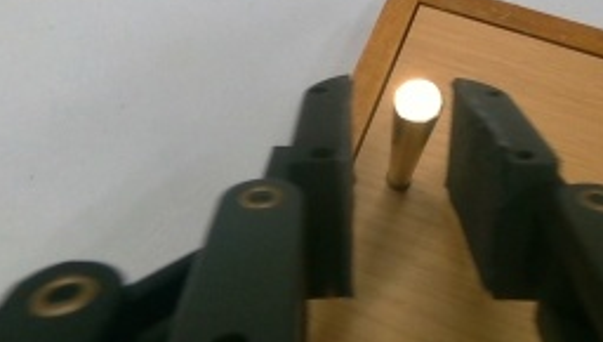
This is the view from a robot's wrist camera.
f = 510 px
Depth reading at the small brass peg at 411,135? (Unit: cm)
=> 8.5
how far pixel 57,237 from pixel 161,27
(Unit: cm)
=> 7.1
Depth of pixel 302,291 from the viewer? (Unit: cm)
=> 6.4
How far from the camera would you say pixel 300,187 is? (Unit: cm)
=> 8.0
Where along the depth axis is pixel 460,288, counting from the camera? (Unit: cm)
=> 9.6
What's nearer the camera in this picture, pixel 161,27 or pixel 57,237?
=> pixel 57,237
